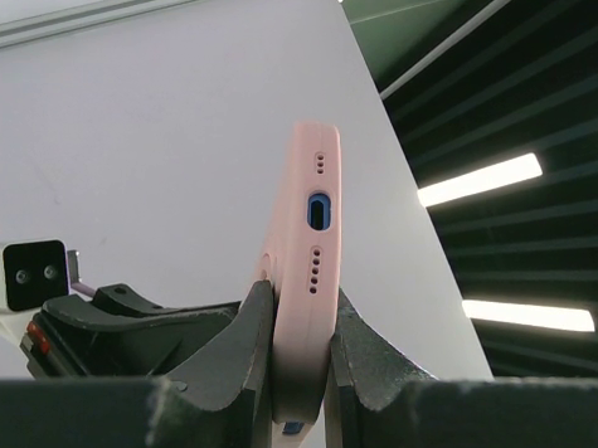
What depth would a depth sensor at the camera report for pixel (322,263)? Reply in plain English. Its depth is about 11.3 cm.
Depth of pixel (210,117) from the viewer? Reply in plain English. It's roughly 88.7 cm from the lens.
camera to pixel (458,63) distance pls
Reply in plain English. Around 247.7 cm.
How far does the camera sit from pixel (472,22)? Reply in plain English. Depth: 220.0 cm.
